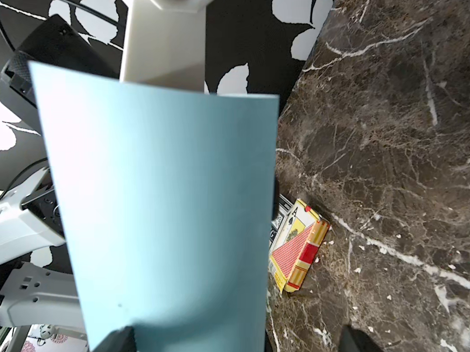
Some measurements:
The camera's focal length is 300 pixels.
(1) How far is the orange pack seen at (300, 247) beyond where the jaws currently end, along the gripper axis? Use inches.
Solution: 9.8 in.
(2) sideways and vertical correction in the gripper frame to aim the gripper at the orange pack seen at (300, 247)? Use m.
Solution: 0.087 m right and 0.173 m down.
